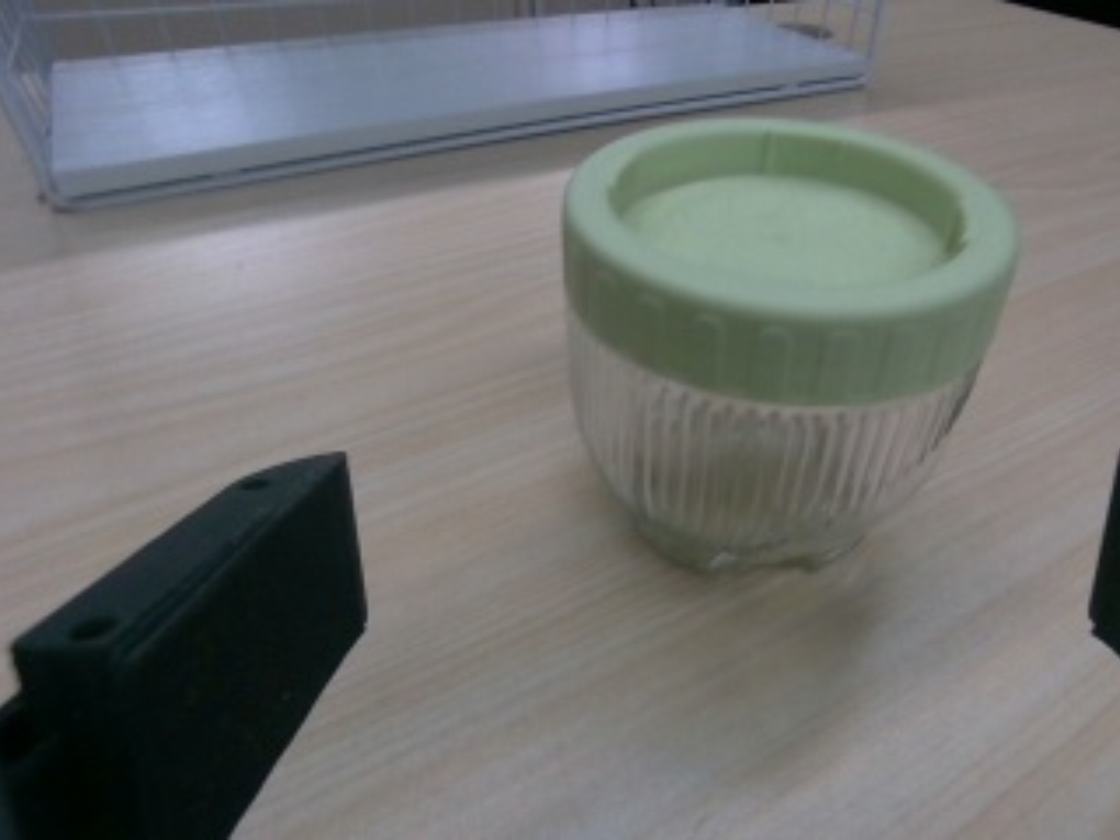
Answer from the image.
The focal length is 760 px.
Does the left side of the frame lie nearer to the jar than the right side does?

No

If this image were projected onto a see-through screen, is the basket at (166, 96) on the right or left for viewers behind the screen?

Right

